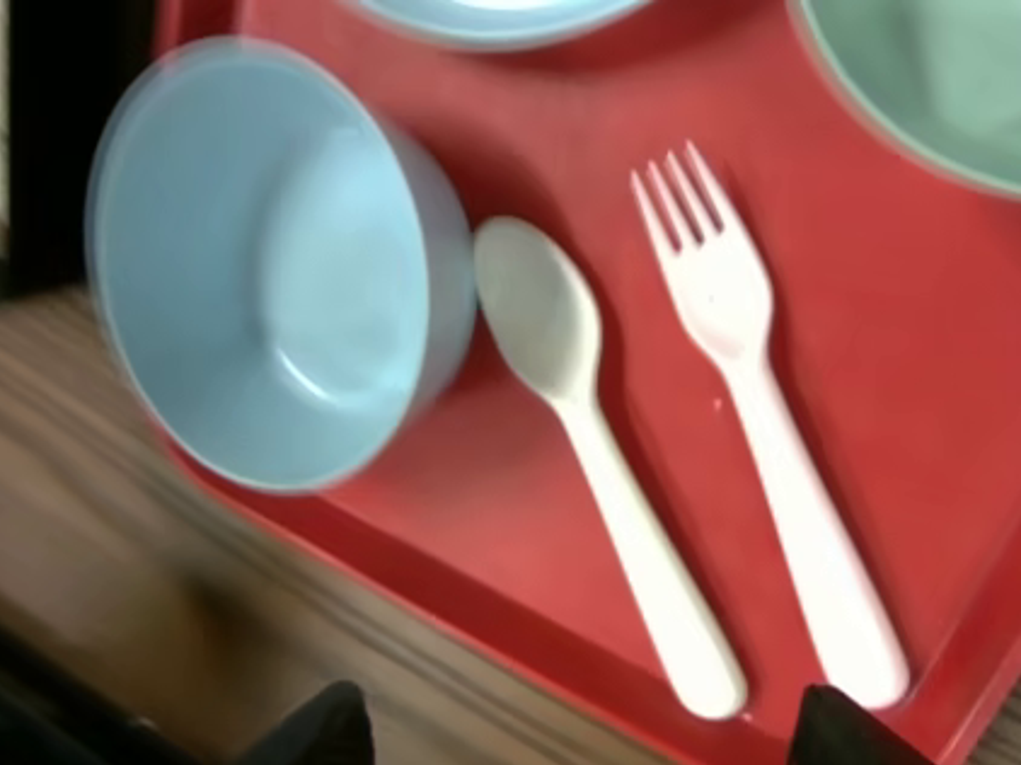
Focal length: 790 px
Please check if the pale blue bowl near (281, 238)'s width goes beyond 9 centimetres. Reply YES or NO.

YES

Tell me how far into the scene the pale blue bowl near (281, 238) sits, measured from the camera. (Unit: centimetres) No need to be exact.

26 centimetres

